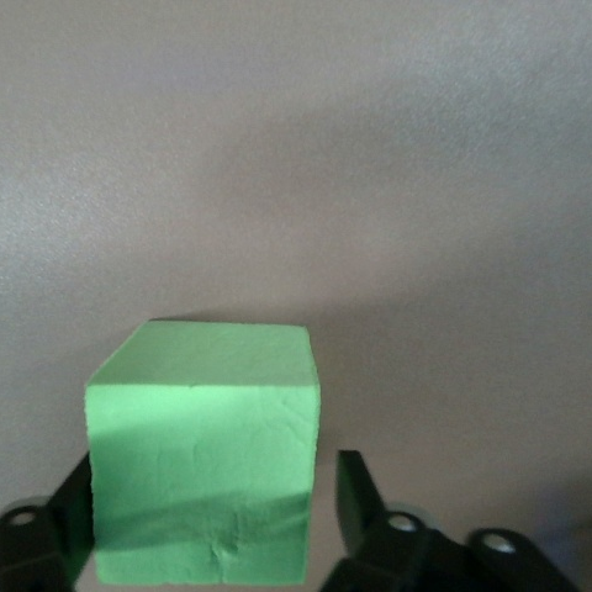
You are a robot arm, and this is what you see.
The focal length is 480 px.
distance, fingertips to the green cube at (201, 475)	0.04 metres.
